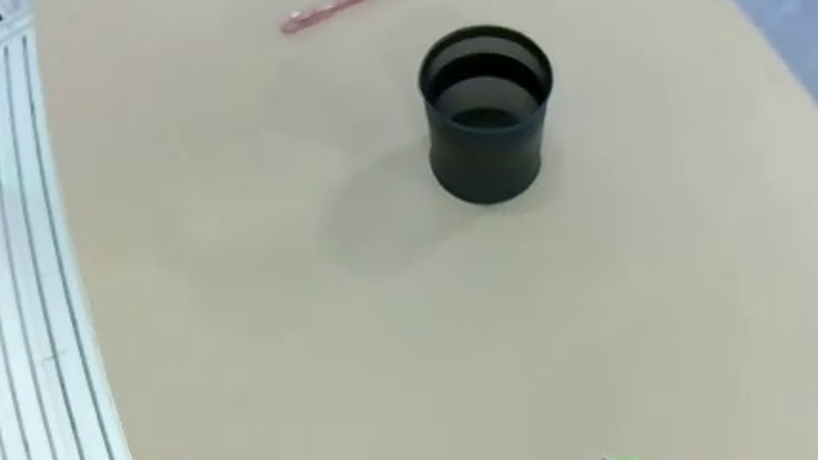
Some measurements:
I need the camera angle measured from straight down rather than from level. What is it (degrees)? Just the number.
25
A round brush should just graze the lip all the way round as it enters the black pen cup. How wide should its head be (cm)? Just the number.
8
